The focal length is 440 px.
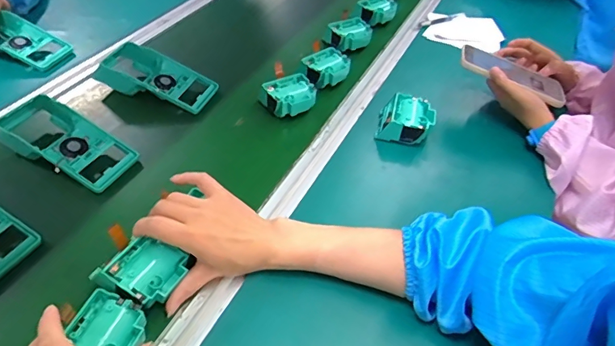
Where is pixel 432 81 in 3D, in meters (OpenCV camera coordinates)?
(0.235, -0.171, 0.831)

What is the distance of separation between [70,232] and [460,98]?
2.139 ft

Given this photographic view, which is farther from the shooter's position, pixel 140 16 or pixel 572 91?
pixel 140 16

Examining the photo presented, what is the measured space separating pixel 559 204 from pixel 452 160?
0.518ft

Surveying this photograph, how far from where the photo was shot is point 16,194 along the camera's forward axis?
1.901 feet

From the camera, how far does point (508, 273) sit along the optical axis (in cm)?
38.0

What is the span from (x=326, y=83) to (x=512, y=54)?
0.997ft

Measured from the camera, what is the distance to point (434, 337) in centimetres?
45.2

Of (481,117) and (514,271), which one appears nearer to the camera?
(514,271)

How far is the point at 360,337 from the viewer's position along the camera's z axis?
0.444m

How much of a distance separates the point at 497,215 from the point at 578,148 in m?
0.157

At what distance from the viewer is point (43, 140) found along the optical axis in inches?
25.34

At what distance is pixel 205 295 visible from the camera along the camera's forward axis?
1.561ft

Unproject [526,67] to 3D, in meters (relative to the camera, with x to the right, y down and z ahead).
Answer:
(0.349, -0.168, 0.706)

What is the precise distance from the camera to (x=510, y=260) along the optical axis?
0.382 m

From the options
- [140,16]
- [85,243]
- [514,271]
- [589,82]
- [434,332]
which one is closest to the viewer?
[514,271]

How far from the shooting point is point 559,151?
60.4cm

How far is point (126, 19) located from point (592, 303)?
2.065 m

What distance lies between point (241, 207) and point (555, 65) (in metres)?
0.541

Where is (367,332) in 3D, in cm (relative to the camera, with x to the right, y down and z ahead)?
(6.1, 16.2, 44.9)

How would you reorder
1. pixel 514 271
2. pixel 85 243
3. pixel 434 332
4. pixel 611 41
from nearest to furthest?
pixel 514 271
pixel 434 332
pixel 85 243
pixel 611 41

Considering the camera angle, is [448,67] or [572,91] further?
[448,67]

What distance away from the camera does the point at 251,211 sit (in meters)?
0.495
